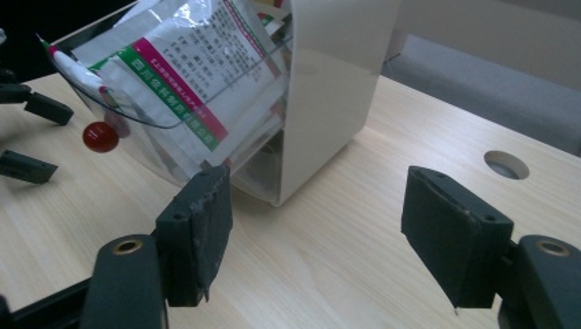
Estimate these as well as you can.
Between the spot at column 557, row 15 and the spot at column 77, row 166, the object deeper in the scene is the spot at column 557, row 15.
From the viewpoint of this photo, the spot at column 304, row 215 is 11 inches away.
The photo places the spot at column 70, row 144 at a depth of 13 inches.
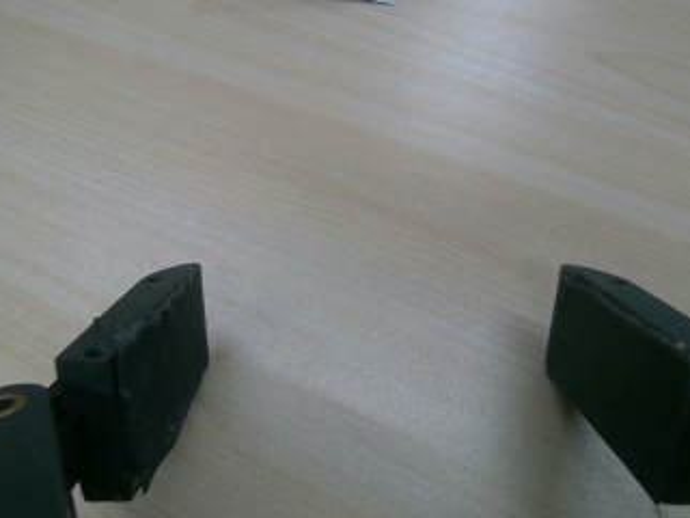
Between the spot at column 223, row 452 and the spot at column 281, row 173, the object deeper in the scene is the spot at column 281, row 173.
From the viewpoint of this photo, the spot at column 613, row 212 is 5 inches away.
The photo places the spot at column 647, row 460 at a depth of 3 inches.
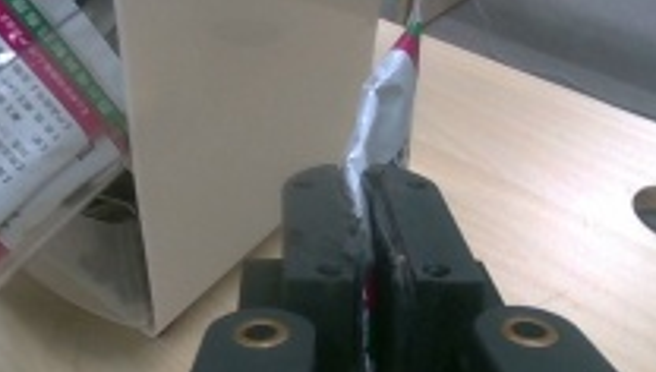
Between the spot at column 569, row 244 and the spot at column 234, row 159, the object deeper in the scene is the spot at column 569, row 244.
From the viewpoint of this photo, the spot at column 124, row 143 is 8 inches away.
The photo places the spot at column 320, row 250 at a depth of 3 inches.
